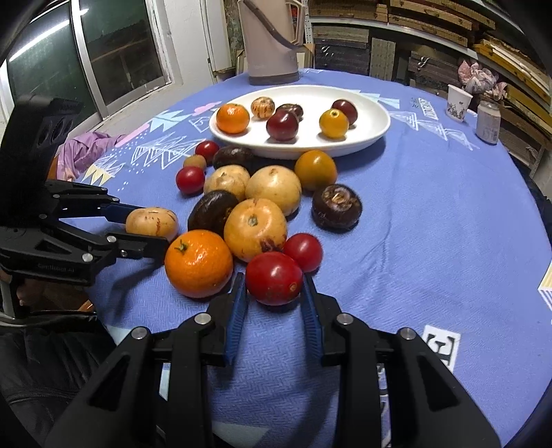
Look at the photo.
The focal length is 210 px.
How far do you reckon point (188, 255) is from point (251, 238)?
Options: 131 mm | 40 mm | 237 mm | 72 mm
40 mm
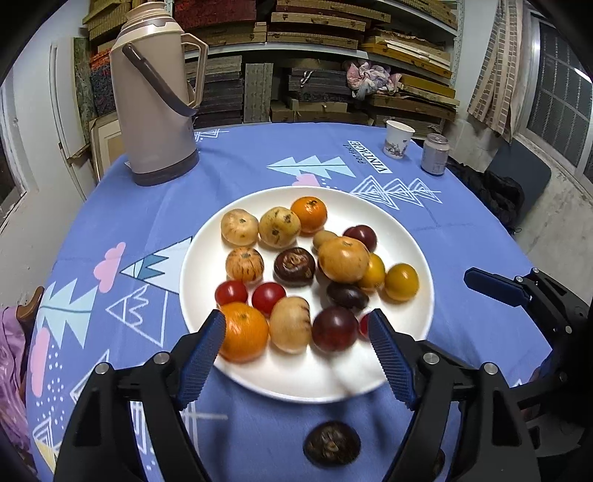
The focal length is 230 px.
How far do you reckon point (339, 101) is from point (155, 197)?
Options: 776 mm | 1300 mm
1300 mm
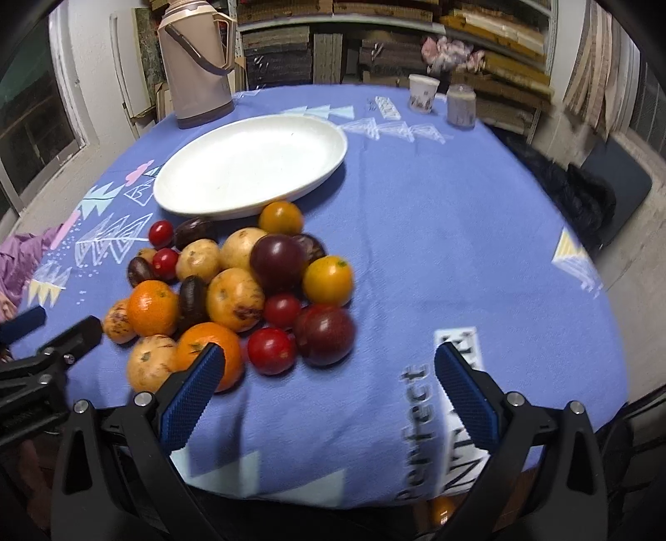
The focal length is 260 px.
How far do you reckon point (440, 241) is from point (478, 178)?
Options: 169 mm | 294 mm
169 mm
